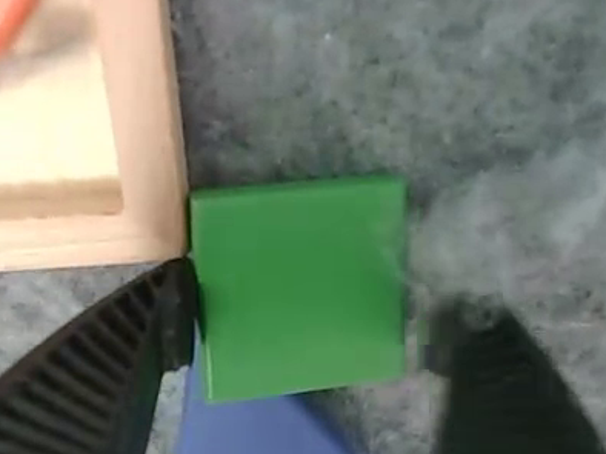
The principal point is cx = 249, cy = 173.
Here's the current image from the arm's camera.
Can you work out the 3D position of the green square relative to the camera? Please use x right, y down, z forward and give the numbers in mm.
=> (9, 15, 117)
